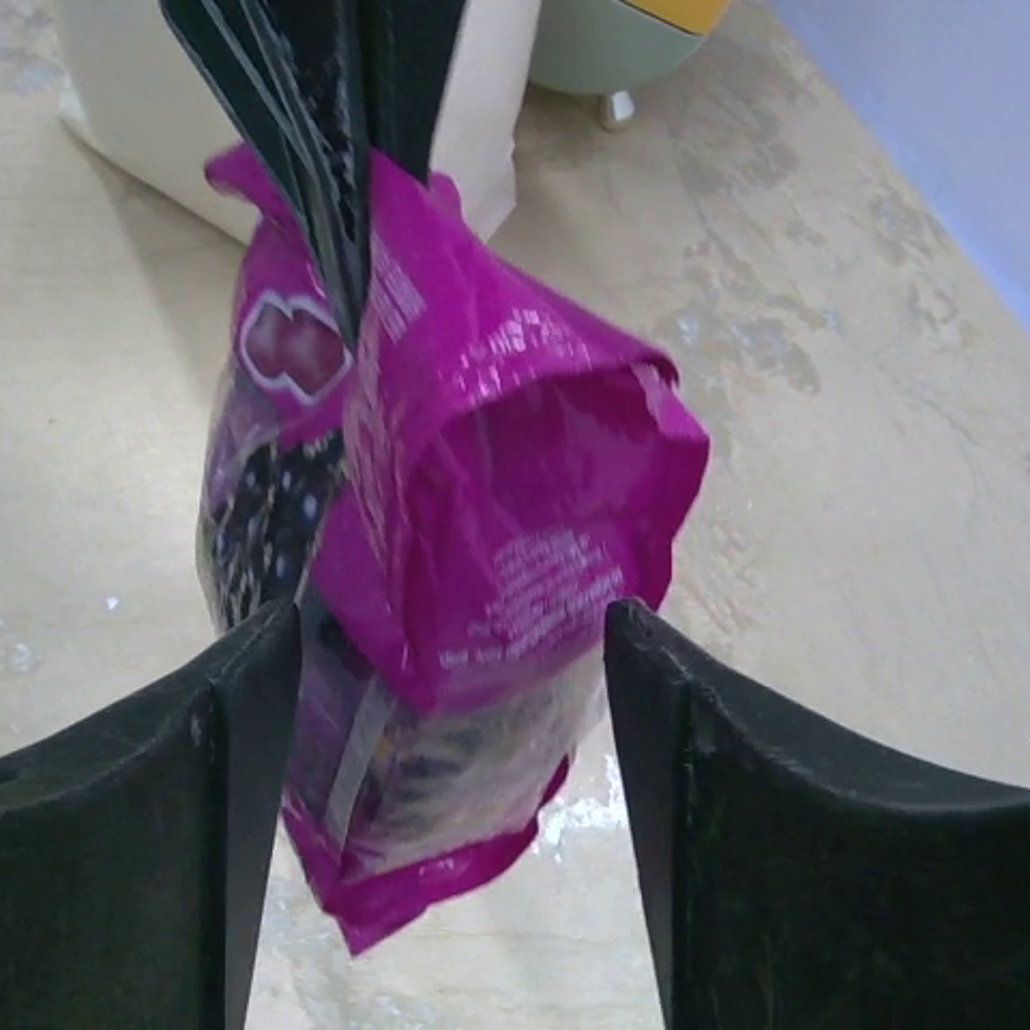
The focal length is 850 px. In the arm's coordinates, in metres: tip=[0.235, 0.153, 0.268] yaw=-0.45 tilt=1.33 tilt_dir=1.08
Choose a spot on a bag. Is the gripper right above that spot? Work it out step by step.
Bag: at (479, 477)
Spot straight below the gripper: (452, 615)
Error right in the picture ≈ -0.001 m
Error up in the picture ≈ 0.011 m
Picture right, in the arm's axes = (cos(yaw), sin(yaw)) = (cos(-0.45), sin(-0.45)) = (0.900, -0.435)
Picture up, in the arm's axes = (-sin(yaw), cos(yaw)) = (0.435, 0.900)
Move = error right * picture right + error up * picture up = -0.001 * (0.900, -0.435) + 0.011 * (0.435, 0.900) = (0.004, 0.010) m
New position = tip + move = (0.235, 0.153) + (0.004, 0.010) = (0.239, 0.163) m
Distance to move = sqrt(0.004^2 + 0.010^2) = 0.011 m
Lined up (within 0.02 m)? 0.011 < 0.02, so yes
